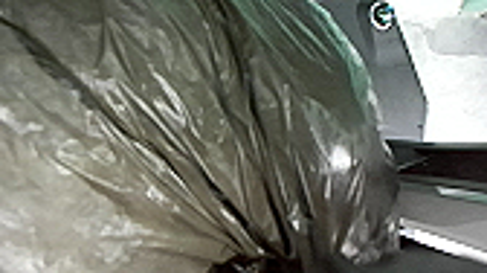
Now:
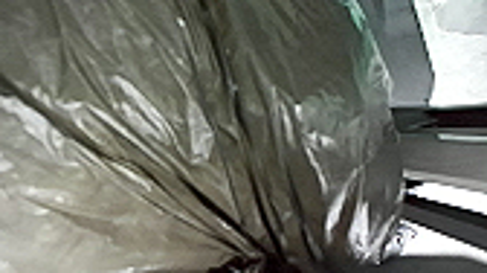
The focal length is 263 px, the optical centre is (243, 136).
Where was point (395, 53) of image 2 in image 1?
[387, 82]
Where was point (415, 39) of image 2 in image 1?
[407, 67]
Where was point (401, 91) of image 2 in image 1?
[395, 121]
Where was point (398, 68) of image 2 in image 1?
[390, 97]
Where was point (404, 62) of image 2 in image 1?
[396, 90]
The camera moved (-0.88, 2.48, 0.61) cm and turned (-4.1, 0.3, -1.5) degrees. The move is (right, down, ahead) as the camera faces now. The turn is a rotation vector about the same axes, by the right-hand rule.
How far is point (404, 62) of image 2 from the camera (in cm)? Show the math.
Same point in image 1: (396, 90)
Lens distortion: small
Without the rotation = (396, 90) rotated by (4.1, -0.3, 1.5) degrees = (398, 75)
Shift in y = 75 − 62 = 13 px
Pixels from centre = 75 − 136 = -61 px
Depth = (focal length × move down − pixels from centre × move ahead) ÷ shift = (263 × 2.48 − (-61) × 0.61) ÷ 13 = (652.24 − (-37.21)) ÷ 13 = 689.45 ÷ 13 = 53.0 cm
